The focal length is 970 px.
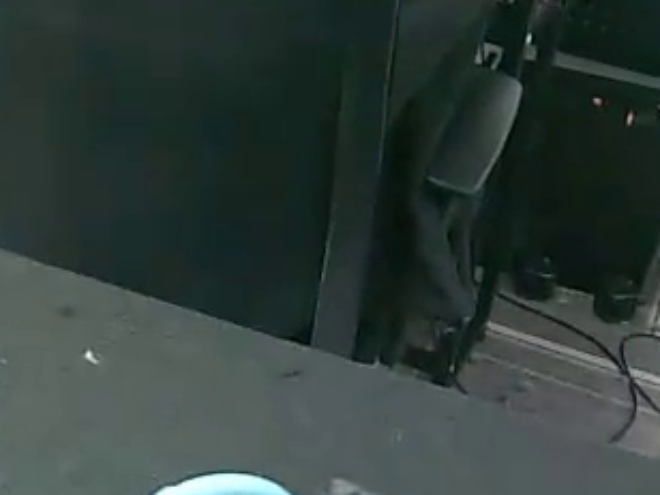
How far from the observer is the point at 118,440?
370mm

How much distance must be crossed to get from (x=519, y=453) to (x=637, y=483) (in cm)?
4.7

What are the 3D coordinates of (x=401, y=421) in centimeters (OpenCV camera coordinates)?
(2.9, 7.0, 38.7)

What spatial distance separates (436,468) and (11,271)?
0.685 ft

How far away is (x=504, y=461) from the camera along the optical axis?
1.224ft

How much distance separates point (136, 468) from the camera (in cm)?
36.0

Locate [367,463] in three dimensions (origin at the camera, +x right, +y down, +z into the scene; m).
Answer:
(0.014, 0.083, 0.368)

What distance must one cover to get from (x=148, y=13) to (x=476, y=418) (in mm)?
363

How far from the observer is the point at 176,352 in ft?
1.337

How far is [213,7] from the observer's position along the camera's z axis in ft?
2.007

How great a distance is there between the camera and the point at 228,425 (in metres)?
0.379

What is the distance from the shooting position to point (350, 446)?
374 mm

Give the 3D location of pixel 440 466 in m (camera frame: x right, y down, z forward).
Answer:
(0.043, 0.085, 0.369)

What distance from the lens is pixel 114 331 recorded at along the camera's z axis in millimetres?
415

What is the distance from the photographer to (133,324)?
0.419 m
